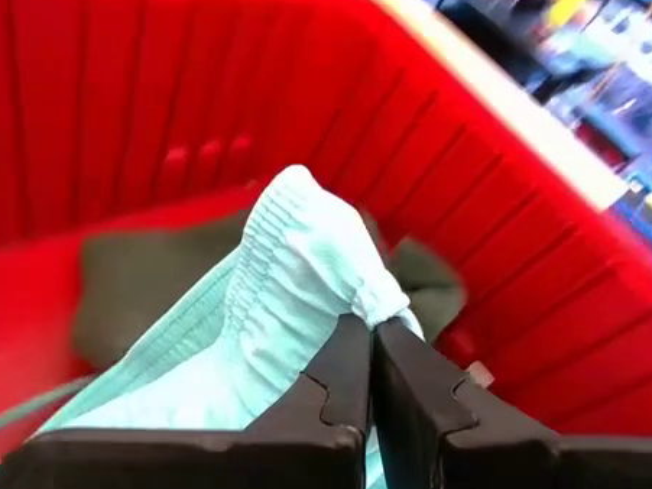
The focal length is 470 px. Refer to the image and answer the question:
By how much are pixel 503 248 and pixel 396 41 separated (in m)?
0.157

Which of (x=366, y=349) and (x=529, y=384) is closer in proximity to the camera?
(x=366, y=349)

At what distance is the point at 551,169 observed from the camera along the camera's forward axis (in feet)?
0.935

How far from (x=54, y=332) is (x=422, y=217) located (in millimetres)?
254

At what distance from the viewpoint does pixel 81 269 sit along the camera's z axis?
28.5 cm

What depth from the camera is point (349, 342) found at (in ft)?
0.288

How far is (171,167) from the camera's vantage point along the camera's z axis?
339 mm

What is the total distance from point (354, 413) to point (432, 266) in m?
0.280

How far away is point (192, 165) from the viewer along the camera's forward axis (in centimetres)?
35.3

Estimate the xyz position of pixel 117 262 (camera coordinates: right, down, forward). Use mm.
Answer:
(-130, 11, 288)

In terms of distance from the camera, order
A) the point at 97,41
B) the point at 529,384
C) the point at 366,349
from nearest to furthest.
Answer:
the point at 366,349, the point at 97,41, the point at 529,384

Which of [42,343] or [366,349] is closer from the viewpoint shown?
[366,349]

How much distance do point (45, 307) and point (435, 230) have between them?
0.859ft

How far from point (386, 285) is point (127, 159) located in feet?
0.831

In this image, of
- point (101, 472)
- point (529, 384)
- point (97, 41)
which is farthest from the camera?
point (529, 384)

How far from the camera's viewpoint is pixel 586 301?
0.286 metres

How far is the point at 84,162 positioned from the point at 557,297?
12.04 inches

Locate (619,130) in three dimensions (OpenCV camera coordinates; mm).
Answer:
(1734, -671, 2814)

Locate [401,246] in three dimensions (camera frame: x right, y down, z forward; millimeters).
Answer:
(54, 2, 344)

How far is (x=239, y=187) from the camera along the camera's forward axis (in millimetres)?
406

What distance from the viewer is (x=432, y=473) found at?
6.1cm

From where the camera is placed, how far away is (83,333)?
26.0cm
